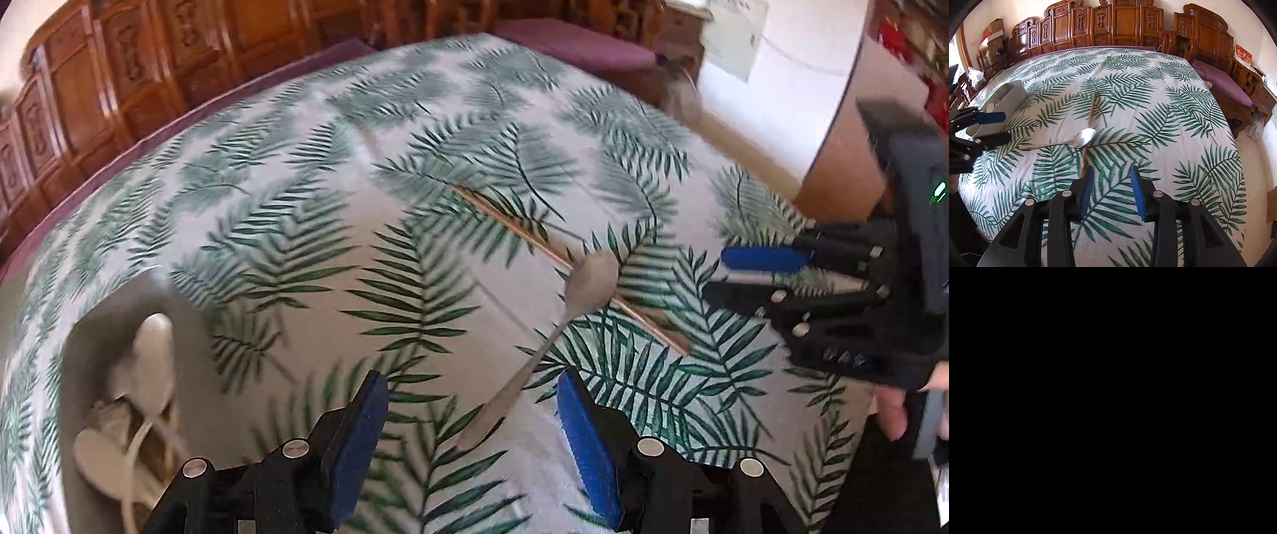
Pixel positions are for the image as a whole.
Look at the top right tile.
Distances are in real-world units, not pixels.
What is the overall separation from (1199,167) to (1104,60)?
1.403 ft

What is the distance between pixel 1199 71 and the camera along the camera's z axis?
555 millimetres

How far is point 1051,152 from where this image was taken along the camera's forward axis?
0.177 m

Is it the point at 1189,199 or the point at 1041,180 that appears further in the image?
the point at 1041,180

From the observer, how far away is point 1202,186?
0.134 m

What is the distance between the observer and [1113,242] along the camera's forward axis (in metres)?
0.105

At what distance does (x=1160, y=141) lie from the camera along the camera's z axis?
0.594 feet

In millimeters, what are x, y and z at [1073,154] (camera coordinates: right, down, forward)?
(-56, 22, 175)

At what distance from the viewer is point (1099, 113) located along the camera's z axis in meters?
0.222

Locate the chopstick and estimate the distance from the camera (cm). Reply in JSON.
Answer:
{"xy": [1090, 117], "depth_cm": 21.6}

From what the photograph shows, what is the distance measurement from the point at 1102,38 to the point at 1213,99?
3.841ft

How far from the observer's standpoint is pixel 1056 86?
29.6 cm

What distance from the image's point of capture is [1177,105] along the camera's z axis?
0.233 metres

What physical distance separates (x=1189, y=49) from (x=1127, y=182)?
774mm

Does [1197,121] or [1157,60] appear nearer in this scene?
[1197,121]

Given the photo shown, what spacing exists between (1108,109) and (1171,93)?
0.500ft

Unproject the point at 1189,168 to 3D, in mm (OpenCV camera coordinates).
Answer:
(109, 43, 152)

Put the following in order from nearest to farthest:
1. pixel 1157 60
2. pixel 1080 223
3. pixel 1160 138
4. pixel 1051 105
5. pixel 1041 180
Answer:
pixel 1080 223 < pixel 1041 180 < pixel 1160 138 < pixel 1051 105 < pixel 1157 60
